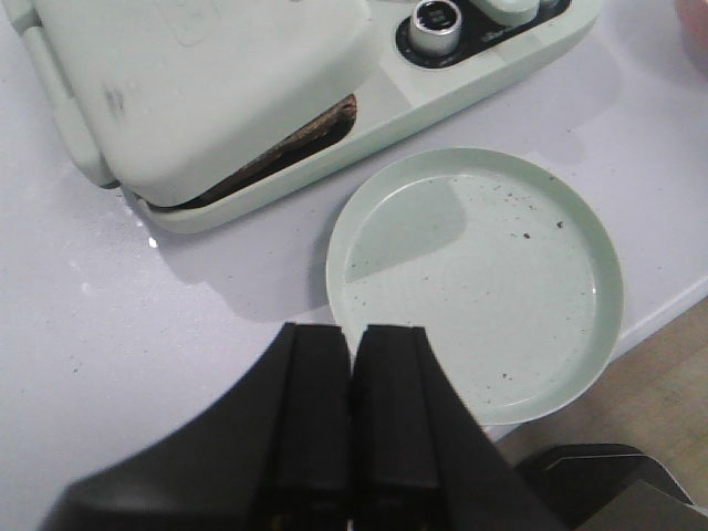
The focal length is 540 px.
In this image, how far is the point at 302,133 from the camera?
0.319m

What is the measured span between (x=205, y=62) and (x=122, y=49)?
0.053m

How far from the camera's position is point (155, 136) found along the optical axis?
0.931 feet

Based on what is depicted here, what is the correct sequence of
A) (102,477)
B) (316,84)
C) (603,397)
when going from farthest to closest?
(603,397) > (316,84) > (102,477)

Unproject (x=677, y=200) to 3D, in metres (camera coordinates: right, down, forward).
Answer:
(0.225, -0.029, 0.383)

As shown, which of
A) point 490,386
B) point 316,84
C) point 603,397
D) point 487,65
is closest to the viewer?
point 316,84

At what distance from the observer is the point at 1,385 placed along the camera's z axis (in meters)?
0.342

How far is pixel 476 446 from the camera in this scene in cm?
7.8

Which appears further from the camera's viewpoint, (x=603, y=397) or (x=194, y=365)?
(x=603, y=397)

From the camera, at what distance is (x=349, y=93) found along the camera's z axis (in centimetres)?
30.0

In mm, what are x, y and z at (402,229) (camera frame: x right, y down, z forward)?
(32, -9, 373)

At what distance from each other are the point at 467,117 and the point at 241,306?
0.713ft

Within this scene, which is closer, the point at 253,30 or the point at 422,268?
the point at 253,30

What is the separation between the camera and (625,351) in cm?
34.7

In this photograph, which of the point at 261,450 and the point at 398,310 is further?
the point at 398,310

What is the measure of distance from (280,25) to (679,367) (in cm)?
105.7

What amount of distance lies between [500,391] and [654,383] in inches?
33.99

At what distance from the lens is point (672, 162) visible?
396 mm

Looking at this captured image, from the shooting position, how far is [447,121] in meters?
0.413

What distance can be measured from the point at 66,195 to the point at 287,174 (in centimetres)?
17.7

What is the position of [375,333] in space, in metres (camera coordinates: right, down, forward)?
(0.004, 0.018, 0.109)

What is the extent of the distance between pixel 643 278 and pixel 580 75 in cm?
16.8

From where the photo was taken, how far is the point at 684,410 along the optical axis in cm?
100.9
